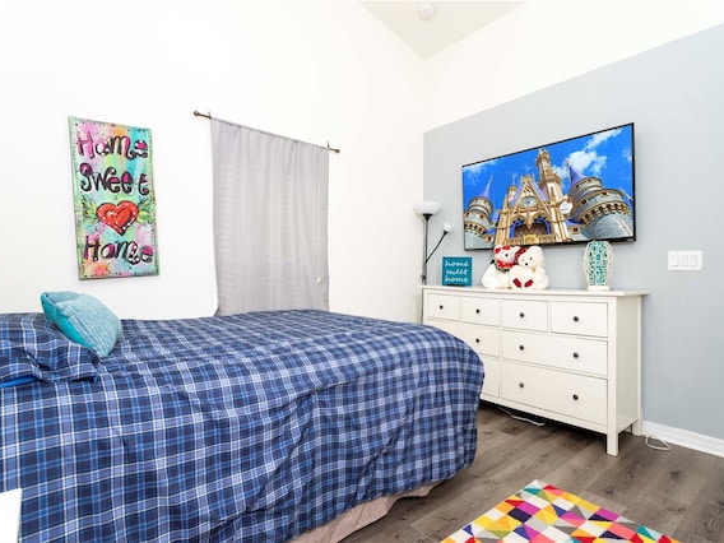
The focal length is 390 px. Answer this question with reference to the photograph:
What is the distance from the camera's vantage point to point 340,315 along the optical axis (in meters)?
2.21

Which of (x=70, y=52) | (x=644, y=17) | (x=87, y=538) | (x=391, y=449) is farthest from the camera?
(x=644, y=17)

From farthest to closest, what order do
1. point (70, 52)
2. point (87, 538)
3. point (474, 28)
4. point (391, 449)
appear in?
point (474, 28), point (70, 52), point (391, 449), point (87, 538)

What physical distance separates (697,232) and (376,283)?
7.00ft

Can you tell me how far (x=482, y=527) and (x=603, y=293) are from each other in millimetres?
1353

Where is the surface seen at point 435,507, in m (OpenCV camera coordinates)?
(0.30, 0.96, 1.59)

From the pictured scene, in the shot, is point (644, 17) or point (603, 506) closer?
point (603, 506)

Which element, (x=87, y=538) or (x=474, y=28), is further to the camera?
(x=474, y=28)

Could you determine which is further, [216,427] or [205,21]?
[205,21]

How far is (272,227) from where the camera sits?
2.66 meters

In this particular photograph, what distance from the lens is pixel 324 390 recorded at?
132 cm

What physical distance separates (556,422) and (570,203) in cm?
143

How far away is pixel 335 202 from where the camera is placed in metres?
3.04

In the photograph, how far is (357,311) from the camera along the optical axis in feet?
10.5

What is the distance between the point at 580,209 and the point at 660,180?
1.47 ft

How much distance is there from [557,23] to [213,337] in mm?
3083

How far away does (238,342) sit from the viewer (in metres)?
1.47

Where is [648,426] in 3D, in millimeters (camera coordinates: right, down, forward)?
(1694, 916, 2287)

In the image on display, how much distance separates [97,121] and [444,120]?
2.65m

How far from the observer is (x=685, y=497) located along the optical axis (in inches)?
64.2

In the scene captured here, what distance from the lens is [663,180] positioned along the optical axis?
2.25 meters

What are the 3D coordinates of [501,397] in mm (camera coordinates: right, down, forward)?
(934, 838, 2607)

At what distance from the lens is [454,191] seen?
3448 millimetres
